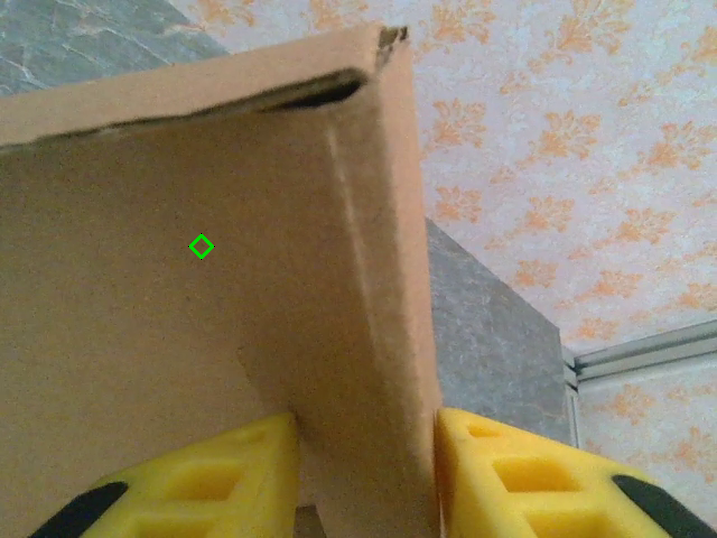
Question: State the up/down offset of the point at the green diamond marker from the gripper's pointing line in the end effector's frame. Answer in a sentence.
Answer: Shift 4.5 cm up to line up.

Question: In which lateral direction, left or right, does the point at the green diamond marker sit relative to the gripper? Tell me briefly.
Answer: Confirmed: left.

